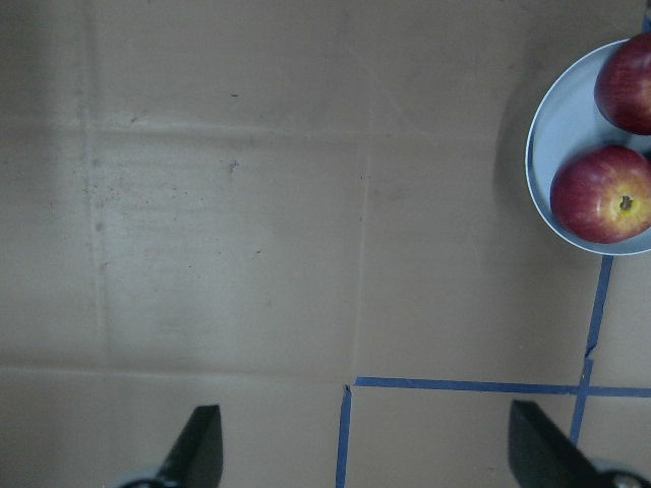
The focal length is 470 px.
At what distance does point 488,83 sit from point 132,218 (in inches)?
13.30

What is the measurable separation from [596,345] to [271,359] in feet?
1.04

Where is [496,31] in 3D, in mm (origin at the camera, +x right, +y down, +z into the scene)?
(143, -181, 396)

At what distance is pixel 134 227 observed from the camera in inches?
17.09

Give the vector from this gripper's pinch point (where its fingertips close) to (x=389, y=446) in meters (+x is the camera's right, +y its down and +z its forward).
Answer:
(0.052, 0.149, 0.325)

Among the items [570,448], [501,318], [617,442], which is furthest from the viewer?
[617,442]

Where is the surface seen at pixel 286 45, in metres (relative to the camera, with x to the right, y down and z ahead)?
(-0.034, -0.170, 0.400)

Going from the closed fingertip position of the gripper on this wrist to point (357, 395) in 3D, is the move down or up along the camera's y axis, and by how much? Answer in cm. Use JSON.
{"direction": "down", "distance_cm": 9.3}

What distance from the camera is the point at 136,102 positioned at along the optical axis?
41.0cm

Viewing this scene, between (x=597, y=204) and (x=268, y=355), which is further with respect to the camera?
(x=268, y=355)

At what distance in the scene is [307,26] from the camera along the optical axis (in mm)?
396

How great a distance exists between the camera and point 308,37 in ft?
1.31

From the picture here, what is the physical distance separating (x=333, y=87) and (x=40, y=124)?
0.26m

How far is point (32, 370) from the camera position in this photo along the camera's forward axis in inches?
18.28

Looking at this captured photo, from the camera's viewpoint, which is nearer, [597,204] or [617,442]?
[597,204]

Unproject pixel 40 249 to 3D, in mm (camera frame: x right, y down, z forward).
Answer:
(-267, 4, 438)

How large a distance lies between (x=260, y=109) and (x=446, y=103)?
16.1 centimetres

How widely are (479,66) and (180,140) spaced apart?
0.27 meters

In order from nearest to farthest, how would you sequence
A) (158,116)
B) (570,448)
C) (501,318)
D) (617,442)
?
1. (570,448)
2. (158,116)
3. (501,318)
4. (617,442)

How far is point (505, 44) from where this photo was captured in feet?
1.31

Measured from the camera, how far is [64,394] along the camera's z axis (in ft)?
1.54

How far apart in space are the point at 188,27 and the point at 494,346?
15.82 inches

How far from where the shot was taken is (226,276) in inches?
17.50

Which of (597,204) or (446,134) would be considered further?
(446,134)

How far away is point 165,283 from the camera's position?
1.463 ft

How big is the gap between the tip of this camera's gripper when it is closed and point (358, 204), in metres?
0.29

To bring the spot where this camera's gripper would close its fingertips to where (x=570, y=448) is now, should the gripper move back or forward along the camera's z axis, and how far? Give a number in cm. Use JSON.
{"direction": "back", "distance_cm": 4.5}
